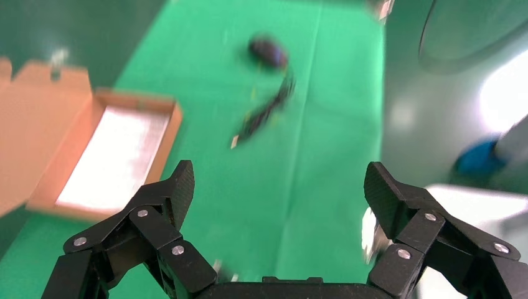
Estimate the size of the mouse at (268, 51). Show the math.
True size ≈ 9.1 cm
Edges: (251, 39), (287, 64)
Size in the image = √((287 - 251)² + (64 - 39)²) = 44 px
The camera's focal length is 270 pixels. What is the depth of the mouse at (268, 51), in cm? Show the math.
Depth = focal length × true size / size in the image = 270 × 9.1 / 44 = 55.8 cm
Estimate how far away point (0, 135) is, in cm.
48.8
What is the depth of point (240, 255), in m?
0.427
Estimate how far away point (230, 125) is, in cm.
53.1
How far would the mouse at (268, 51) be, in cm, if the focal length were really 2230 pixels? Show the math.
Depth = focal length × true size / size in the image = 2230 × 9.1 / 44 = 461.2 cm
